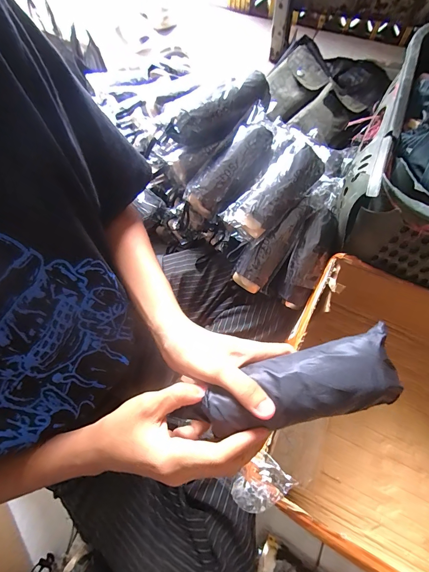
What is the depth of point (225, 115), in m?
0.45
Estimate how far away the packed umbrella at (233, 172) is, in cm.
48.7
